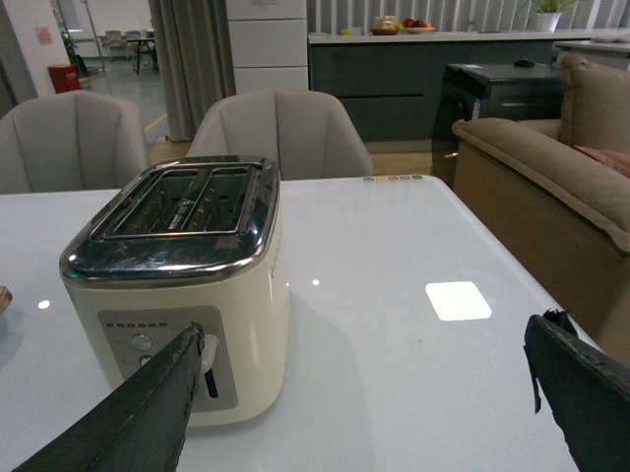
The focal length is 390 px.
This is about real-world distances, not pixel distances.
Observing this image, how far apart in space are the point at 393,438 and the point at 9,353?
1.451 feet

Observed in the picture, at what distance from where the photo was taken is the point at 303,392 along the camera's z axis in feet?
1.32

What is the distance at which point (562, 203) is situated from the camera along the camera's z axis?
1135 millimetres

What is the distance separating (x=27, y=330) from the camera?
1.587ft

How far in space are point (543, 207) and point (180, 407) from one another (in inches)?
53.35

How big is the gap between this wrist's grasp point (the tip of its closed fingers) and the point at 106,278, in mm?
213

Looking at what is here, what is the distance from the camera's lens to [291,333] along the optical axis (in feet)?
1.56

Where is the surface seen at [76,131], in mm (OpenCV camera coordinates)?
(-635, -289, 1027)

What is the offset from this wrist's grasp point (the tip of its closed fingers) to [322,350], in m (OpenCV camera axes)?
(-0.001, 0.104, 0.350)

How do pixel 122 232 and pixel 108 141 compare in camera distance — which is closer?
pixel 122 232

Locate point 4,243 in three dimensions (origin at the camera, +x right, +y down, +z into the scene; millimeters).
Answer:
(-543, 5, 674)

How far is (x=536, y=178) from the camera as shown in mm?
1254

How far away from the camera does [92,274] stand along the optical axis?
258 mm

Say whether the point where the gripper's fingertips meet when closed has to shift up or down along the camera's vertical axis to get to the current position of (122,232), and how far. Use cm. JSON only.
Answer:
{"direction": "up", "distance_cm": 2.9}

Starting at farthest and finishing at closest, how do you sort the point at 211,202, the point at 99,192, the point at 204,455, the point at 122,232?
1. the point at 99,192
2. the point at 211,202
3. the point at 204,455
4. the point at 122,232

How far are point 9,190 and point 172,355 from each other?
47.70 inches

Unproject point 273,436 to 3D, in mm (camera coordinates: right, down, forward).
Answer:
(-40, 181, 360)

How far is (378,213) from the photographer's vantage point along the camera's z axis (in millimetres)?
747

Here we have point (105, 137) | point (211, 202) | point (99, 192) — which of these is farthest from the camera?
point (105, 137)

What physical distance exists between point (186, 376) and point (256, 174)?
0.34m

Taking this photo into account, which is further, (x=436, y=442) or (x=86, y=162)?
(x=86, y=162)

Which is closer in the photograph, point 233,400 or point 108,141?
point 233,400

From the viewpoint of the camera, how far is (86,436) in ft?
0.21

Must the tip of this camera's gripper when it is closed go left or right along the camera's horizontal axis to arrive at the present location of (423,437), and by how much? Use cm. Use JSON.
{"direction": "right", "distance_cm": 9.1}

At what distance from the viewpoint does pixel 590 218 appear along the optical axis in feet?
3.35

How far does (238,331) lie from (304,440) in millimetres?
143

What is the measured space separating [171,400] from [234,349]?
0.22 meters
